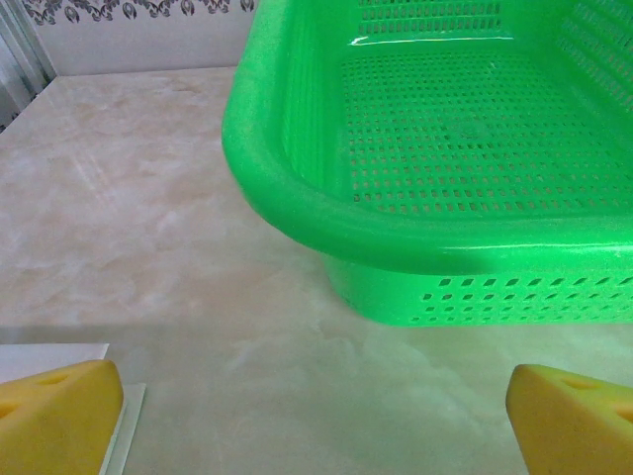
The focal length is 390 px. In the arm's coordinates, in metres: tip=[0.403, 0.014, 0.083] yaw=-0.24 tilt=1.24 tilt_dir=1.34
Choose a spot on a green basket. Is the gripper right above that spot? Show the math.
Green basket: at (440, 143)
Going straight down, the gripper lands at: (317, 466)
Offset right in the image ≈ 0.084 m
Offset up in the image ≈ 0.194 m
Image right, in the arm's axes = (cos(yaw), sin(yaw)) = (cos(-0.24), sin(-0.24)) = (0.971, -0.238)
Image up, in the arm's axes = (-sin(yaw), cos(yaw)) = (0.238, 0.971)
Move = offset right · image right + offset up · image up = 0.084 · (0.971, -0.238) + 0.194 · (0.238, 0.971) = (0.128, 0.168) m
Goal = tip + move = (0.403, 0.014) + (0.128, 0.168) = (0.531, 0.182) m
Length of the move = √(0.128² + 0.168²) = 0.211 m
Lined up (within 0.02 m)? 0.211 ≥ 0.02, so no
